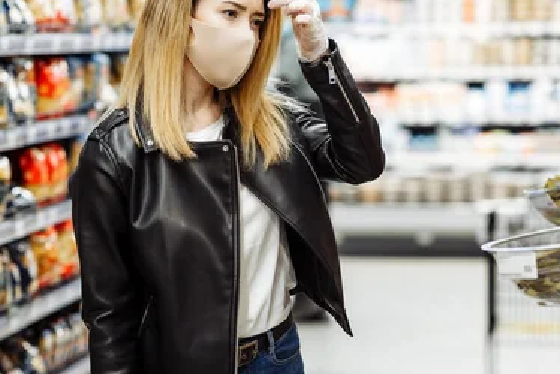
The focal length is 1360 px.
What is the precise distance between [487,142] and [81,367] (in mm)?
6123

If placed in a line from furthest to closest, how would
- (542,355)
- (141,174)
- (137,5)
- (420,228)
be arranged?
(420,228) → (542,355) → (137,5) → (141,174)

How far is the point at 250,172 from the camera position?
9.04 feet

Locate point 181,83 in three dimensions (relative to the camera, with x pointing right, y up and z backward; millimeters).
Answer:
(-199, 211, -2764)

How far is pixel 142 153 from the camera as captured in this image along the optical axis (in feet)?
8.93

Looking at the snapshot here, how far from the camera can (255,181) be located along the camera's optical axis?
2.76 meters

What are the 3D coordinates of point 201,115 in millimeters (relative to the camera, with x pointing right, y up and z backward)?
(-164, 149, -2842)

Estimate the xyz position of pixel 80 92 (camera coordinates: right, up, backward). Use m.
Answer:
(-0.79, 0.37, -5.36)

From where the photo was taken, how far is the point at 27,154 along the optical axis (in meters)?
4.93

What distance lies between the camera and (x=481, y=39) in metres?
10.7

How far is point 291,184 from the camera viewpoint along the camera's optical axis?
278 cm

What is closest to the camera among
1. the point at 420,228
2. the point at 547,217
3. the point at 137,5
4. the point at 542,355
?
the point at 547,217

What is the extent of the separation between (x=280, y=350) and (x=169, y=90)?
58 centimetres

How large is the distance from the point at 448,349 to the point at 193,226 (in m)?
5.18

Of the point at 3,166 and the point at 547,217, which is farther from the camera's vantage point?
the point at 3,166

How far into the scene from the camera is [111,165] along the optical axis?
106 inches

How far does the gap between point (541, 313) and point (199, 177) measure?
5.97 metres

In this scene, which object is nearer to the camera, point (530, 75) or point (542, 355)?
point (542, 355)

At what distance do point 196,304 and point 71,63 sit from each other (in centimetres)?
279

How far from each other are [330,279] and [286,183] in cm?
24

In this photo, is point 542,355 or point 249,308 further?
point 542,355

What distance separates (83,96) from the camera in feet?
17.8

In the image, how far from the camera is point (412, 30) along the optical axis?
35.3ft
